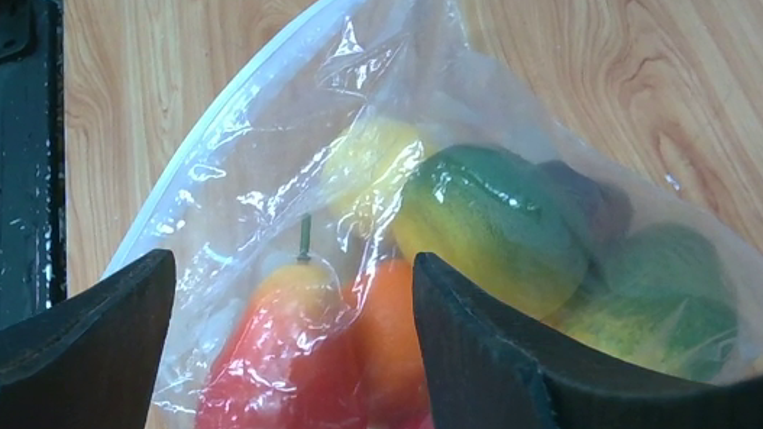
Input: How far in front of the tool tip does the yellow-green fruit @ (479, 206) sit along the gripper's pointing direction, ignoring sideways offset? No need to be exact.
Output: Around 4 centimeters
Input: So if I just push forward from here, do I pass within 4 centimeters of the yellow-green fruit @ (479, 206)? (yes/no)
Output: No
